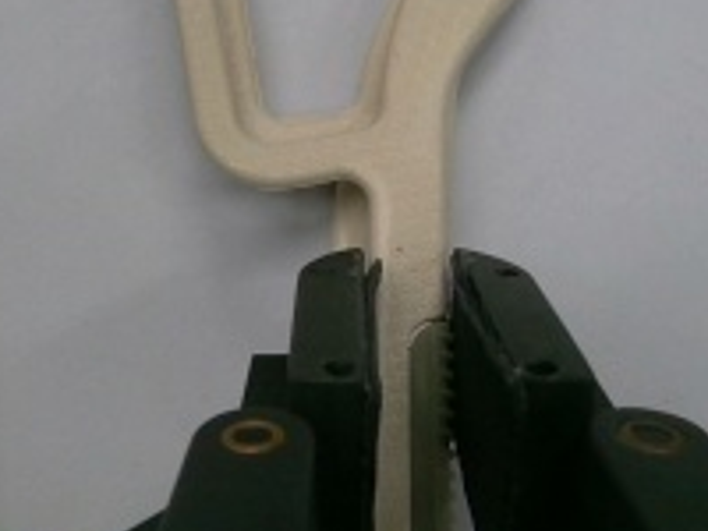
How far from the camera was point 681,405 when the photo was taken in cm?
11.9

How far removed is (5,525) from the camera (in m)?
0.10

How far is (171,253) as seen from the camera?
12.0 centimetres

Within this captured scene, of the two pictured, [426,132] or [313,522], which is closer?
[313,522]

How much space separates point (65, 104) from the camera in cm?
12.5

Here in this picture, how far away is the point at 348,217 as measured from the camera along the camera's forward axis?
0.10 m

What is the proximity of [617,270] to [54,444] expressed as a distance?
3.56 inches

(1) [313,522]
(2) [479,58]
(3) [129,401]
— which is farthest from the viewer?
(2) [479,58]

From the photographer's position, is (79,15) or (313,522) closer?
(313,522)

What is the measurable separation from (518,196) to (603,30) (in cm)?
3.6

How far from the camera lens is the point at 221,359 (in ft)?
0.38

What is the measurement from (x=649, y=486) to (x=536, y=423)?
12 millimetres

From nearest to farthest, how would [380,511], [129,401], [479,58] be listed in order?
[380,511] < [129,401] < [479,58]

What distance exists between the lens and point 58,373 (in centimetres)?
11.3

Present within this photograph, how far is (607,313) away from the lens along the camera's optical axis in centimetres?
12.2

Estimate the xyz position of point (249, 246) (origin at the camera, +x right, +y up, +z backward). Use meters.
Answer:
(-0.016, 0.003, -0.117)

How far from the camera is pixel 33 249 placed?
118 mm

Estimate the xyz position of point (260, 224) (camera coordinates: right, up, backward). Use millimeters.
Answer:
(-14, 6, -113)

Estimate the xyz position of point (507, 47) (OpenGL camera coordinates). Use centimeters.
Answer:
(2.6, 3.8, -13.4)

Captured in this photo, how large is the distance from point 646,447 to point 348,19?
0.301 ft

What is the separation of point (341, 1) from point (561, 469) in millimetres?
92

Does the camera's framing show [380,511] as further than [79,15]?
No

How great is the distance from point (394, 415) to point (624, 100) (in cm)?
7.5
